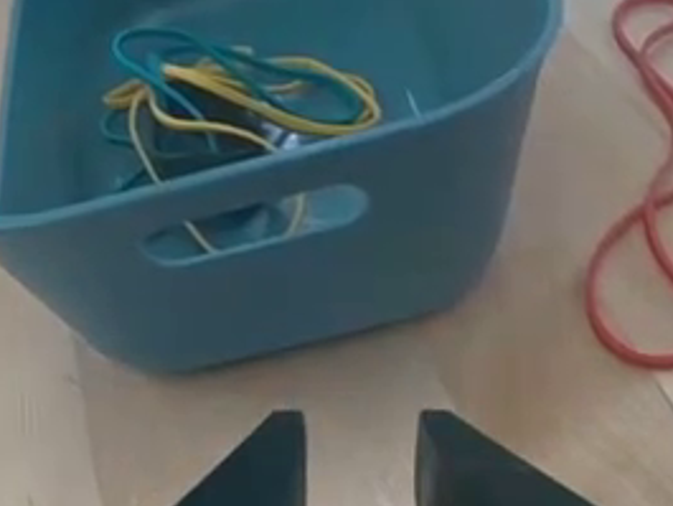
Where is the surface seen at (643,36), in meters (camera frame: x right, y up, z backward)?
(0.101, 0.071, -0.286)

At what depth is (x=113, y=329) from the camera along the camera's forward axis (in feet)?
0.64

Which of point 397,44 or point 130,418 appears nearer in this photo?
point 130,418

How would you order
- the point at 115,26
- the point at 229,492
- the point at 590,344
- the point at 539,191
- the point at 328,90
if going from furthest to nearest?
the point at 115,26 → the point at 328,90 → the point at 539,191 → the point at 590,344 → the point at 229,492

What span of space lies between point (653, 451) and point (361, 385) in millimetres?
71

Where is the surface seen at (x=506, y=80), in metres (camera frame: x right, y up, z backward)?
(0.031, 0.032, -0.158)

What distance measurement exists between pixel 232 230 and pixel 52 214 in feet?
0.31

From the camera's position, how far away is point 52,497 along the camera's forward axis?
0.672 ft

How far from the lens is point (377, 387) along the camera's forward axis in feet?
0.69

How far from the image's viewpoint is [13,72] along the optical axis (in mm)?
246

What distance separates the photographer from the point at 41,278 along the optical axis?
0.575ft

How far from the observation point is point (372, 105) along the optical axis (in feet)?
0.90

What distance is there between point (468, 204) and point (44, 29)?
0.17 metres

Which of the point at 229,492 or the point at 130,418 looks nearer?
the point at 229,492

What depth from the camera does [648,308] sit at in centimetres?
21.5

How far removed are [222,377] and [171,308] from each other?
3.9 centimetres

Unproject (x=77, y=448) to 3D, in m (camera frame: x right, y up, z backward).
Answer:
(-0.069, -0.052, -0.213)

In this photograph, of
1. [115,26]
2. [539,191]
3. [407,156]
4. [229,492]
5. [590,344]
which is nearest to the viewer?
[229,492]

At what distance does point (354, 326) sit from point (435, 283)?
0.02 metres

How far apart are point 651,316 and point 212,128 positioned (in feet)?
0.43

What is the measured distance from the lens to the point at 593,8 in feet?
0.99

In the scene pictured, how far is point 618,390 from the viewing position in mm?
200
